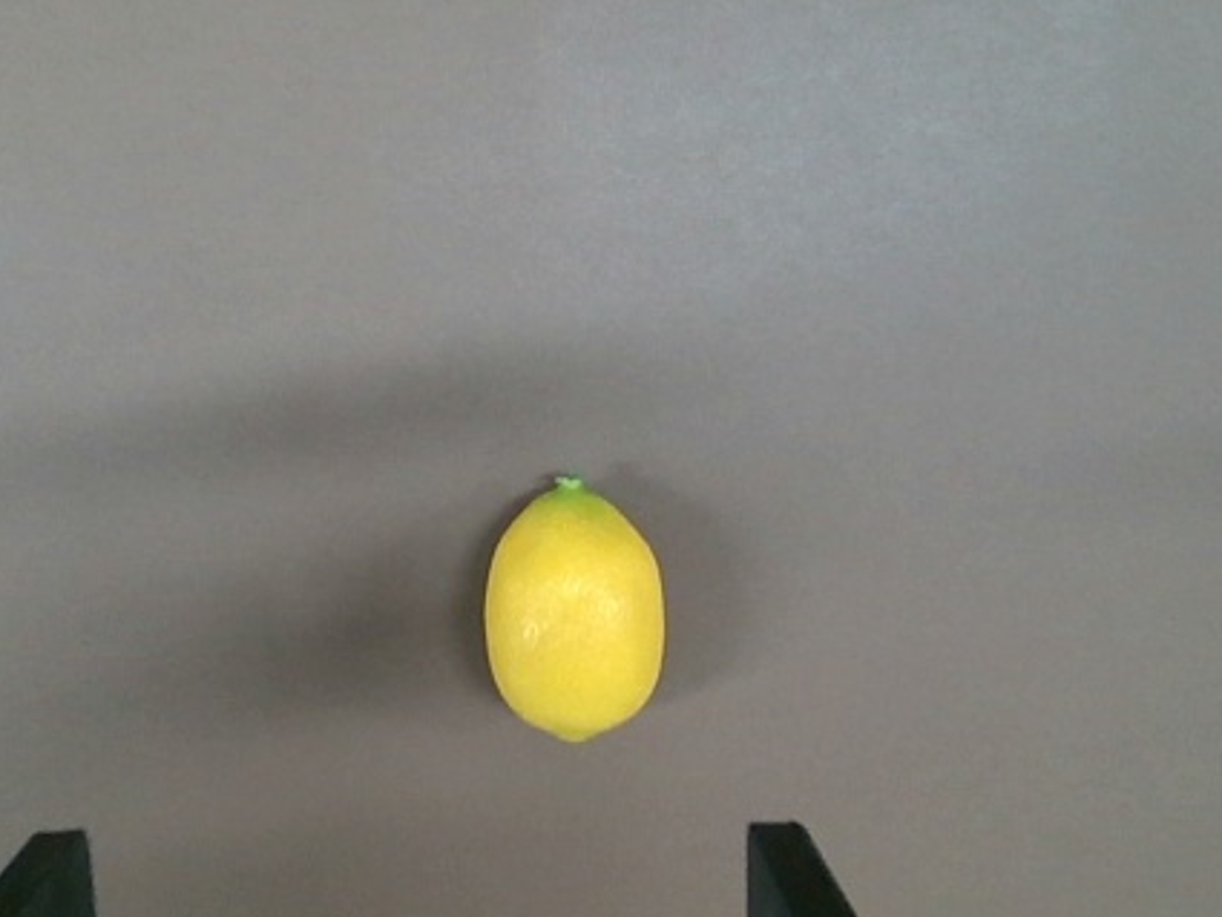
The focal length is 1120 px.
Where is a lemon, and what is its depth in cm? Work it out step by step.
Pixel: (573, 610)
Edge pixels: (576, 478), (576, 743)
Size in the image = 743 - 478 = 265 px
True size ~ 9.0 cm
Distance from the camera = focal length * true size / size in the image = 1120 * 9.0 / 265 = 38.0 cm
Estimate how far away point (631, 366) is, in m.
0.406
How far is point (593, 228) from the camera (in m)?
0.399
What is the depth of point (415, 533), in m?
0.423
